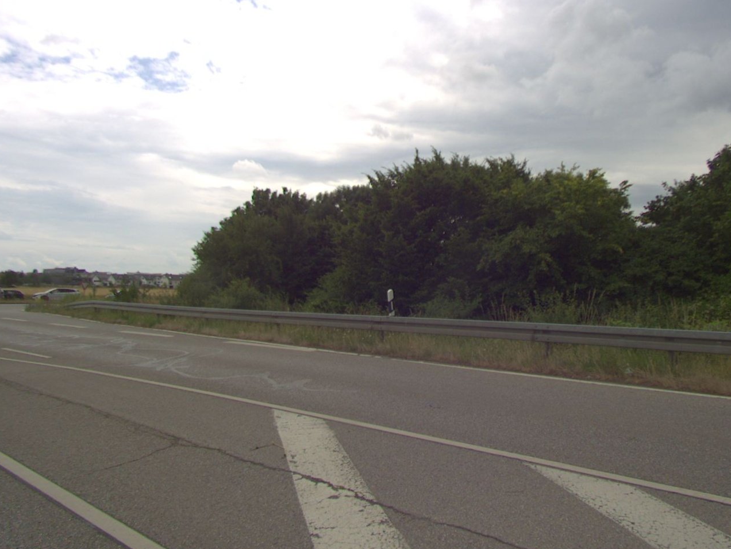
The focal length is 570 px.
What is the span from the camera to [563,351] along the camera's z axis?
390 inches

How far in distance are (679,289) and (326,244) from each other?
67.4 feet

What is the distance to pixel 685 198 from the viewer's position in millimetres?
18443

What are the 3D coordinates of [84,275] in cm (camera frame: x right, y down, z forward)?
(-2415, 13, 5000)

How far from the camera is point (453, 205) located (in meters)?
20.7

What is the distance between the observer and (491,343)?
41.8 feet

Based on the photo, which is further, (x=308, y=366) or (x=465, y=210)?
(x=465, y=210)

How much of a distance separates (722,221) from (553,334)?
11.2 meters

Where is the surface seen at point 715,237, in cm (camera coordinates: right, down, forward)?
(1031, -105, 1660)

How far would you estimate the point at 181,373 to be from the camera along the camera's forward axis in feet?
31.9

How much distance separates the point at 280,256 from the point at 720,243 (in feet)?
71.5

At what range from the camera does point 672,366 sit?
8186mm

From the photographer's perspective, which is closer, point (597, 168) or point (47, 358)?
point (47, 358)

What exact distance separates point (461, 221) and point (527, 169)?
6149 millimetres

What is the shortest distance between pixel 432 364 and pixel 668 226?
13.0 m

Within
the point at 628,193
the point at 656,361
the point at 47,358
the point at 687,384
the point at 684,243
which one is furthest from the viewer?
the point at 628,193

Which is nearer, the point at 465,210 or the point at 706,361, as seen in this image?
the point at 706,361

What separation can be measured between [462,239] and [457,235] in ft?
4.75

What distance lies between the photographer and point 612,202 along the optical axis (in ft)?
63.7

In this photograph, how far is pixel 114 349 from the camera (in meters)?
13.6

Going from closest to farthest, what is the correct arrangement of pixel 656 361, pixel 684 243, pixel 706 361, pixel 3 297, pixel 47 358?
1. pixel 656 361
2. pixel 706 361
3. pixel 47 358
4. pixel 684 243
5. pixel 3 297

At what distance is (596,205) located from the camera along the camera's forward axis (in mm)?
19455

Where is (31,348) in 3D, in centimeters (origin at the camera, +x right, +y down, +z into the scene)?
(-818, 176, 1429)
